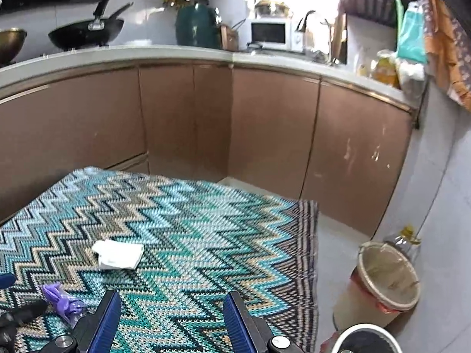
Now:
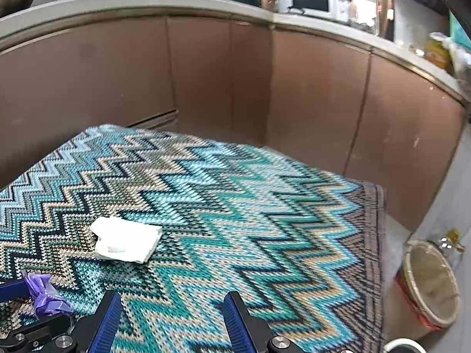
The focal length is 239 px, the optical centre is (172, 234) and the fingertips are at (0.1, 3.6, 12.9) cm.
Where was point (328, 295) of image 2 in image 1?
[266, 281]
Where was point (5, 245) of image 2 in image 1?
[20, 265]
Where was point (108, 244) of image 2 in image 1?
[107, 257]
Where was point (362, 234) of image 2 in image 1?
[295, 238]
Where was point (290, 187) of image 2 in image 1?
[238, 211]
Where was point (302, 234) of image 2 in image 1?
[245, 243]
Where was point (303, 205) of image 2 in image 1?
[247, 223]
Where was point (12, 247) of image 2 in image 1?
[27, 266]
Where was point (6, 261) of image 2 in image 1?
[23, 277]
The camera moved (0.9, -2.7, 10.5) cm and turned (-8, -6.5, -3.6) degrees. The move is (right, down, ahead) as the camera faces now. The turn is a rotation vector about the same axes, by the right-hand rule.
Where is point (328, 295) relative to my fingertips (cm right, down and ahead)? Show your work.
In image 1: (266, 281)
Lens distortion: too large to triangulate
Estimated depth ≈ 18.5 cm
Right of the camera ≈ 14.8 cm
Down from the camera ≈ 5.8 cm
Offset = (right, down, depth) - fingertips = (14.8, 5.8, 18.5) - (0.1, 3.6, 12.9) = (14.7, 2.2, 5.6) cm
Between the fingers? no
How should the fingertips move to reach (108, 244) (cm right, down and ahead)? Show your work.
In image 1: (107, 257)
Lens distortion: small
With the camera's turn undone = (107, 257) rotated by (8, 6.5, 3.6) degrees = (135, 220)
Disparity in x = 135 - 108 = 27 px
Pixels from centre = 135 - 172 = -37 px
Depth = (focal length · move right - pixels from centre · move ahead) / disparity = (239 · 0.9 - (-37) · 10.5) / 27 = (215.1 - (-388.5)) / 27 = 603.6 / 27 = 22.4 cm
Right of the camera = (x - centre x) · depth / focal length = (108 - 172) · 22.4 / 239 = -6.0 cm
Down from the camera = (y - centre y) · depth / focal length = (244 - 234) · 22.4 / 239 = 0.9 cm
Offset = (right, down, depth) - fingertips = (-6.0, 0.9, 22.4) - (0.1, 3.6, 12.9) = (-6.1, -2.7, 9.5) cm
Between the fingers? no
